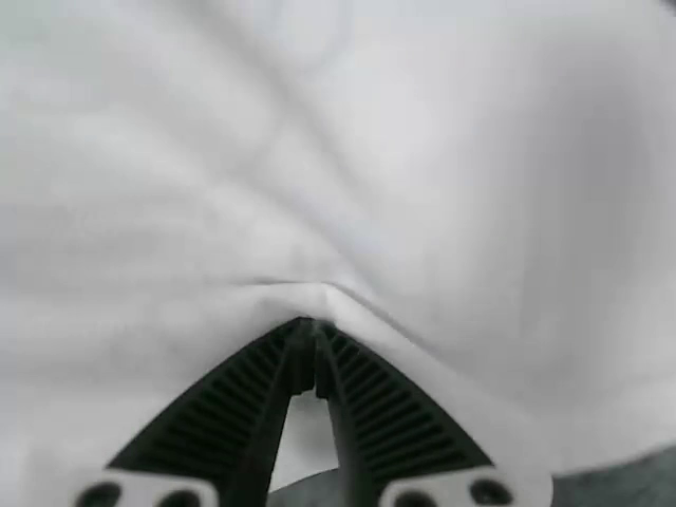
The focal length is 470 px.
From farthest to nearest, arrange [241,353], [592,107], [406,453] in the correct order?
1. [592,107]
2. [241,353]
3. [406,453]

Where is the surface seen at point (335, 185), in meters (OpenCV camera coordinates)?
(-0.004, -0.020, 0.135)

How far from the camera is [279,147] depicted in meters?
0.133

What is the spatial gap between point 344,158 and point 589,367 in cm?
10.4

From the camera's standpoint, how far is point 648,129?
13.9cm

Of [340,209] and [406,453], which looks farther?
[340,209]

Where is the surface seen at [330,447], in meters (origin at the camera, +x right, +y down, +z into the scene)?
(-0.005, 0.055, 0.137)

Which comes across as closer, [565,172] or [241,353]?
[241,353]

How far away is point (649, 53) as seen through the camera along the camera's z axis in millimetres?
133

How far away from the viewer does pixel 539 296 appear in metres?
0.147

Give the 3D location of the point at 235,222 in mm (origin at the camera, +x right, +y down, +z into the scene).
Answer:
(-33, -9, 137)

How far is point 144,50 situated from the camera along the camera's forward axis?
0.413 ft

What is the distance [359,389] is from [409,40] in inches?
3.58

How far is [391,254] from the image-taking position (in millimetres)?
140

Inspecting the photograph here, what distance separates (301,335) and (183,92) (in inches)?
2.86

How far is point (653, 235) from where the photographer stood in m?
0.147

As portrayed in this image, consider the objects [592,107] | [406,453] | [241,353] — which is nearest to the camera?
[406,453]

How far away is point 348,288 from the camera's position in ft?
0.454

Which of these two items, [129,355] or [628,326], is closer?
[129,355]

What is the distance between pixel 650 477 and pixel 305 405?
5.03 inches

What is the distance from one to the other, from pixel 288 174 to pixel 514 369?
93mm

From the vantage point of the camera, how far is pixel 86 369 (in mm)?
130

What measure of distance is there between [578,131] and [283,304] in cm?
9.7
